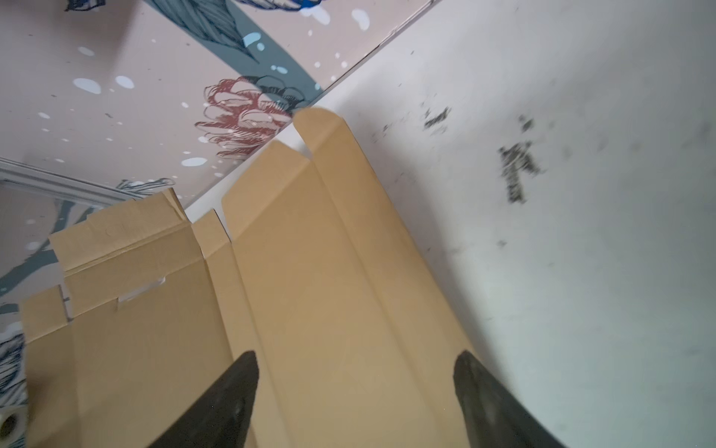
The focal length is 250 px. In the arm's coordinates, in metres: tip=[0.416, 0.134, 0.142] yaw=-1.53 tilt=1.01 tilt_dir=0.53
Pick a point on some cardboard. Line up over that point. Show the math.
Cardboard: pixel (354, 358)
Spot straight below the gripper: (459, 348)
Gap right in the image: about -0.087 m
Gap up in the image: about -0.010 m
Image right, in the arm's axes = (cos(yaw), sin(yaw)) = (cos(-1.53), sin(-1.53)) = (0.041, -0.999)
Image up, in the arm's axes = (-sin(yaw), cos(yaw)) = (0.999, 0.041)
Move = gap right * image right + gap up * image up = -0.087 * (0.041, -0.999) + (-0.010) * (0.999, 0.041) = (-0.014, 0.087) m
New position = tip + move = (0.416, 0.134) + (-0.014, 0.087) = (0.402, 0.221) m
Length of the move = sqrt((-0.014)^2 + 0.087^2) = 0.088 m
Lined up before the move (within 0.02 m)? 0.088 >= 0.02, so no
